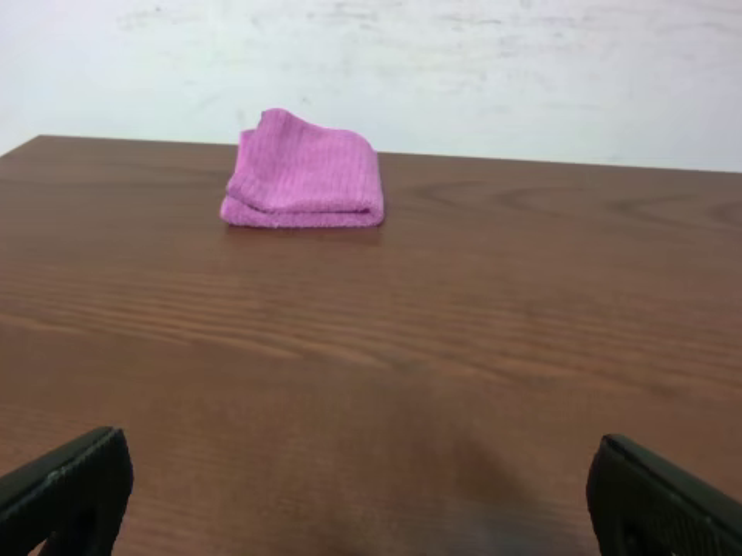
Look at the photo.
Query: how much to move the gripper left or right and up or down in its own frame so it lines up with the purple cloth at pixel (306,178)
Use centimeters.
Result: left: 4.9 centimeters; down: 5.7 centimeters
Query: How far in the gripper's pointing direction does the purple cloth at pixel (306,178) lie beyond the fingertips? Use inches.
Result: 16.4 inches
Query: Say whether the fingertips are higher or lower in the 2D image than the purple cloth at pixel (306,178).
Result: lower
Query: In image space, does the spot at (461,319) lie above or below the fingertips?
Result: above
